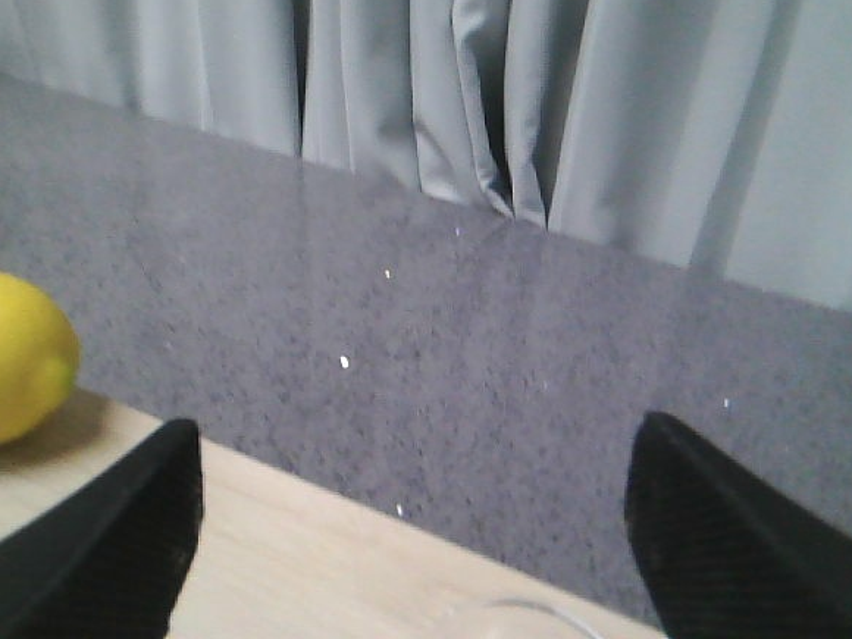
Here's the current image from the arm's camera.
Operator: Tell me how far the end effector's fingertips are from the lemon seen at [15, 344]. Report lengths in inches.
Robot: 7.9
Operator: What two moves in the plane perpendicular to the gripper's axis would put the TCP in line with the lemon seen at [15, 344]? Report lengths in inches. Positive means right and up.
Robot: (-5.6, -1.7)
